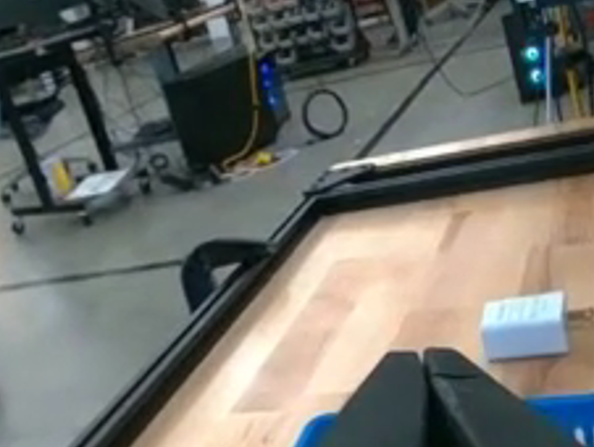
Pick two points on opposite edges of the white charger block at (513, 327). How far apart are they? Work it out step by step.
Real size ≈ 4.6 cm
Edge pixels: (483, 331), (566, 322)
Size in pixels = √((566 - 483)² + (331 - 322)²) = 83 px
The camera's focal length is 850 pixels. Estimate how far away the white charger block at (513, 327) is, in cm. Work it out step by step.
Depth = focal length · real size / size in pixels = 850 · 4.6 / 83 = 47.1 cm
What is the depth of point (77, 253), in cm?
384.0
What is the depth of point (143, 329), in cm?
287.0
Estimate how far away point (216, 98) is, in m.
4.233
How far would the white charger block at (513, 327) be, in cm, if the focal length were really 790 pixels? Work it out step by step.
Depth = focal length · real size / size in pixels = 790 · 4.6 / 83 = 43.8 cm
